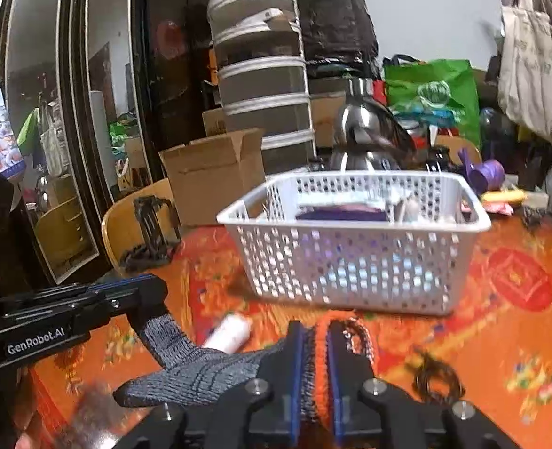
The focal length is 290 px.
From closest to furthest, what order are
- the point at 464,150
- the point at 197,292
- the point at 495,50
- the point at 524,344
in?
the point at 524,344
the point at 197,292
the point at 464,150
the point at 495,50

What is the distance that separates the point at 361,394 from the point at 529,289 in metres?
0.39

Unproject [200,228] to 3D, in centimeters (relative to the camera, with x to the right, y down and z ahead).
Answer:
(-18.3, 0.8, 67.8)

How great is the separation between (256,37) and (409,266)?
65.6cm

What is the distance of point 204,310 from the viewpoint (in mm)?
386

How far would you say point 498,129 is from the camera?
85.6 cm

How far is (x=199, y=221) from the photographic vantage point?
690 millimetres

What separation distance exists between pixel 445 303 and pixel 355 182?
245 millimetres

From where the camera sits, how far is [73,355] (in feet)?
1.06

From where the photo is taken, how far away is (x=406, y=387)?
213 mm

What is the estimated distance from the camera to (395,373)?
0.23 meters

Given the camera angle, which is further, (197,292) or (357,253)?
(197,292)

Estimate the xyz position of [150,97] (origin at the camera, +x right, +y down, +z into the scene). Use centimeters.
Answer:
(-51.0, -51.2, 100.2)

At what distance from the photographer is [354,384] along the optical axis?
73 mm

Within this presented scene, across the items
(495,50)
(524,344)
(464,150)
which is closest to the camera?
(524,344)

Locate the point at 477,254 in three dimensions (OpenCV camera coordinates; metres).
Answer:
(0.318, 0.042, 0.377)

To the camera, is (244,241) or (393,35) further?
(393,35)

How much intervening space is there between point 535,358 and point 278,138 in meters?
0.67

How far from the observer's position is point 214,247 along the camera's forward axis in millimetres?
568

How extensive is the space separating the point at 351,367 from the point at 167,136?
1.22 meters

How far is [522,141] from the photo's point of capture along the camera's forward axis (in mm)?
790

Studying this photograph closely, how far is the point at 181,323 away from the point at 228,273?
127 mm
